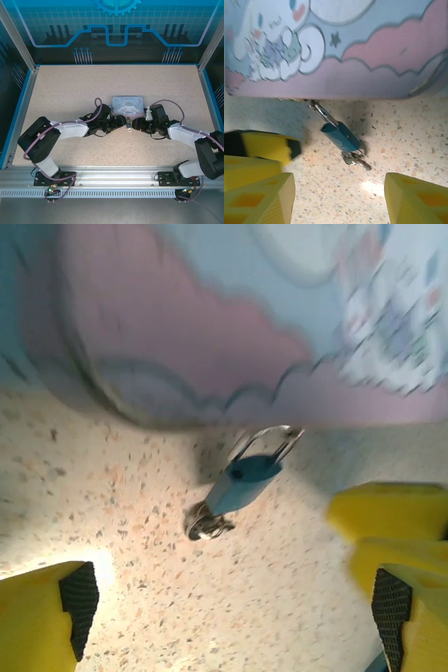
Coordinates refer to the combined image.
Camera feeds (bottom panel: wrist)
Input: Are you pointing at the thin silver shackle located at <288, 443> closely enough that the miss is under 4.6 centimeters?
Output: yes
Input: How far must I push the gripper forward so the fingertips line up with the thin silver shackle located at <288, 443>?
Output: To be level with the thin silver shackle located at <288, 443>, the gripper must still advance 4.0 inches.
